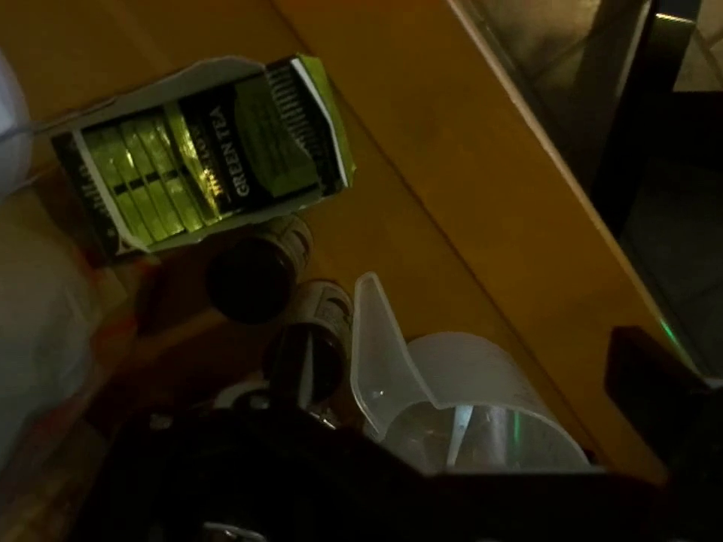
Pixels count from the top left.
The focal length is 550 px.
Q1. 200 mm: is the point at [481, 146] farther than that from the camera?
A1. Yep.

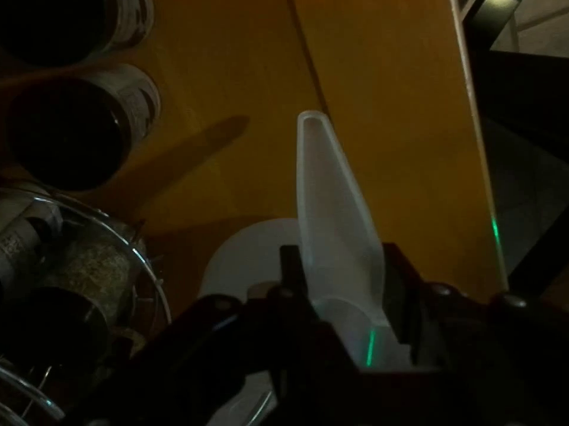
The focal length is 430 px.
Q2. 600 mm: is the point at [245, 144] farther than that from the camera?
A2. Nope.

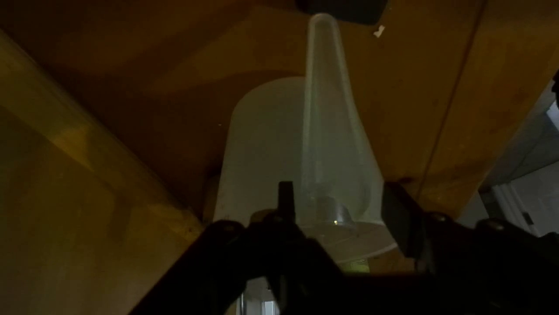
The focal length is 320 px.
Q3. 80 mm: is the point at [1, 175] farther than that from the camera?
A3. Yep.

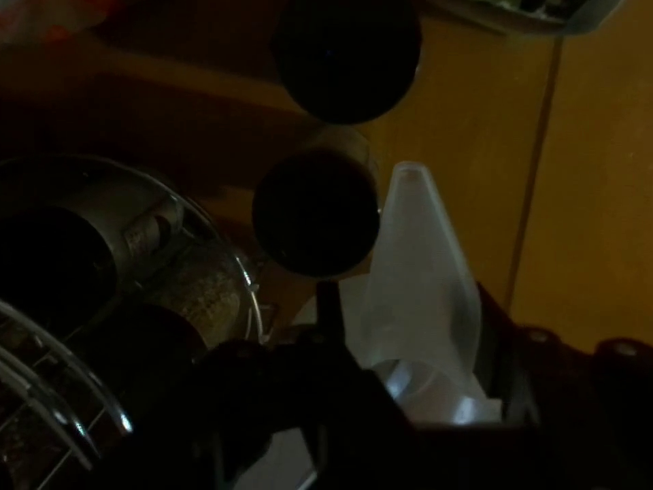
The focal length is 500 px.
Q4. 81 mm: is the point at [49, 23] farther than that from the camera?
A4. Yep.

